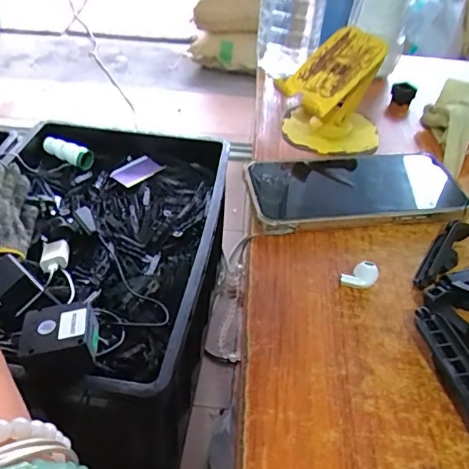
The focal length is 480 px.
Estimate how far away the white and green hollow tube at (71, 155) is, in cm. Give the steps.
Endpoints: (43, 140), (93, 163)
Actual size ≈ 11.2 cm
Size in pixels = √((93 − 43)² + (163 − 140)²) = 55 px
Distance = focal length × actual size / size in pixels = 480 × 11.2 / 55 = 97.7 cm
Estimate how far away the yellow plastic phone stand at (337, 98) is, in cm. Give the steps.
Endpoints: (345, 26), (344, 154)
Actual size ≈ 11.6 cm
Size in pixels = √((345 − 344)² + (154 − 26)²) = 128 px
Distance = focal length × actual size / size in pixels = 480 × 11.6 / 128 = 43.5 cm
